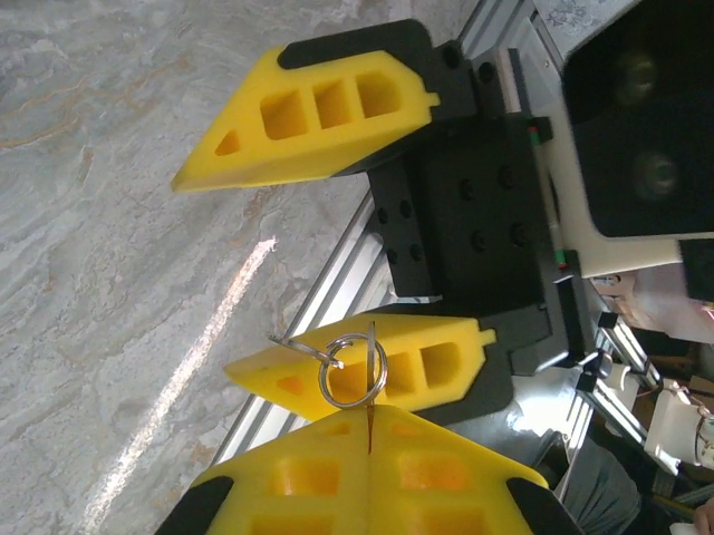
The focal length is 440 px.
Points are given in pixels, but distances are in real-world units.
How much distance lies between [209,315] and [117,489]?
137 millimetres

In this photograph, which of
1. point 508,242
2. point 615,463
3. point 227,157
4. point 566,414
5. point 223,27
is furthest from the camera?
point 615,463

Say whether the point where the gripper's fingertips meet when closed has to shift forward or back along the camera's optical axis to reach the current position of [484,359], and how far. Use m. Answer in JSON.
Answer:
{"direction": "forward", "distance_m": 0.019}

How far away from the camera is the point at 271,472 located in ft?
0.220

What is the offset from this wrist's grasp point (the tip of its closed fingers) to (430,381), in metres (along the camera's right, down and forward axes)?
(0.016, -0.006, 0.019)

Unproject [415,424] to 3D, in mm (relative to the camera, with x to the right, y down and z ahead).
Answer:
(10, 29, 81)

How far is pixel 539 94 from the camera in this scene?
1.981ft

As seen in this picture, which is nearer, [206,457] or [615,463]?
[206,457]

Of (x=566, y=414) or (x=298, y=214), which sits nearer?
(x=298, y=214)

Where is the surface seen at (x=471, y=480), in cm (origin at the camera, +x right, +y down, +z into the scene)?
(1.6, 3.1, 6.4)

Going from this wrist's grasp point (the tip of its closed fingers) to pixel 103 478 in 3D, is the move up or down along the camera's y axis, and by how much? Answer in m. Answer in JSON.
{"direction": "down", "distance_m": 0.113}

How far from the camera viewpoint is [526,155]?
0.116 m

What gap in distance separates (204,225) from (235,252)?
0.033m

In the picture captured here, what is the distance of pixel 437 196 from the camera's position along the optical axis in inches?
5.60

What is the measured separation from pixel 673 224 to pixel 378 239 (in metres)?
0.368

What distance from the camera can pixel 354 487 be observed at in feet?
0.200

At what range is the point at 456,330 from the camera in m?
0.110

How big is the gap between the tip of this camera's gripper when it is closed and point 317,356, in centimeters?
2.1

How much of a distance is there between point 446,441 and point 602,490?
1.058m

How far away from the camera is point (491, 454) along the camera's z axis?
7.0 cm

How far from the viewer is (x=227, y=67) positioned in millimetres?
342

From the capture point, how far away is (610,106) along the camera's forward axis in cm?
8.4

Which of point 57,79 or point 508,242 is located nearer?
point 508,242

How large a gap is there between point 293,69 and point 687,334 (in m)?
0.751

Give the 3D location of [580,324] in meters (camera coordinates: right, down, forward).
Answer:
(0.064, 0.017, 0.127)

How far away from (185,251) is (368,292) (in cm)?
18.2

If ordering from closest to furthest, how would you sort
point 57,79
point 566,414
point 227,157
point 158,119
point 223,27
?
point 227,157 < point 57,79 < point 158,119 < point 223,27 < point 566,414
